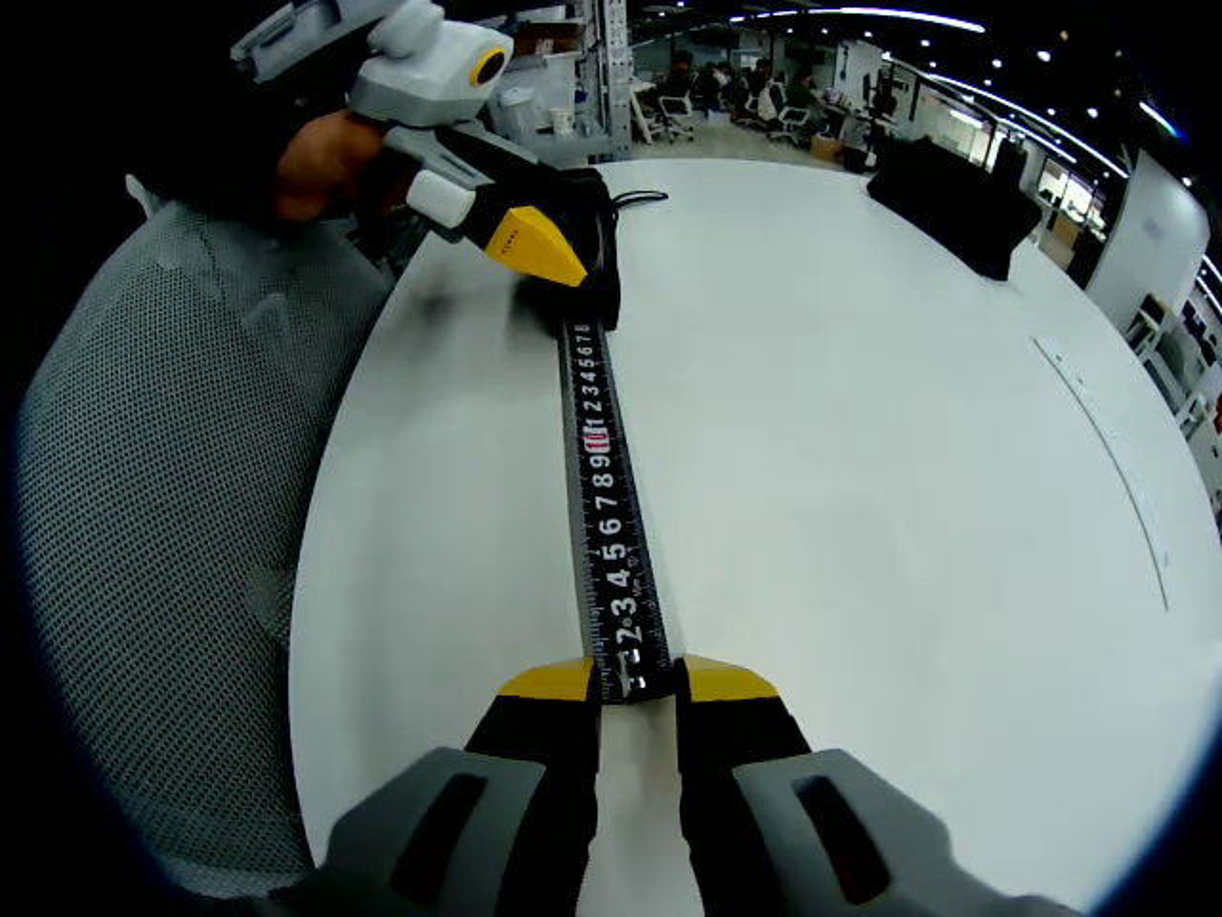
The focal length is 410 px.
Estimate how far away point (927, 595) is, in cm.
12.8
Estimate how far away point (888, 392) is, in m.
0.188
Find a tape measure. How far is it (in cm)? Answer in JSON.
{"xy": [617, 591], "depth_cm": 12.6}
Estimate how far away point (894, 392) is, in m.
0.188
